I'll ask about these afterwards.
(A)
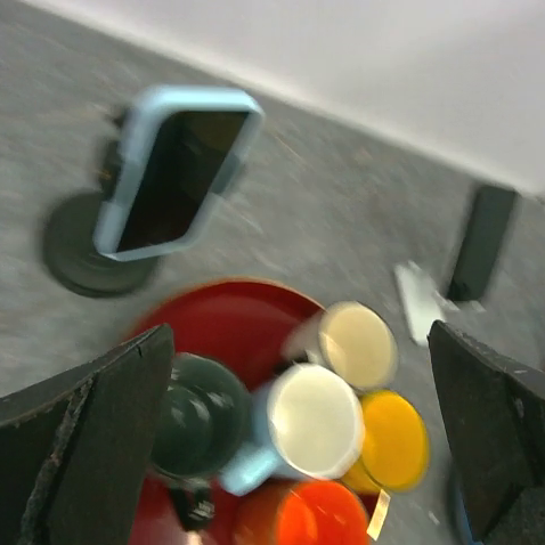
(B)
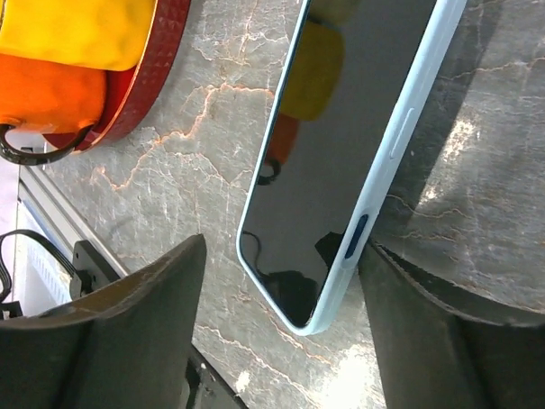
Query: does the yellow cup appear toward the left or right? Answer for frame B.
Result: left
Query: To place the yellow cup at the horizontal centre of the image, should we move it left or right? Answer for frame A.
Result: left
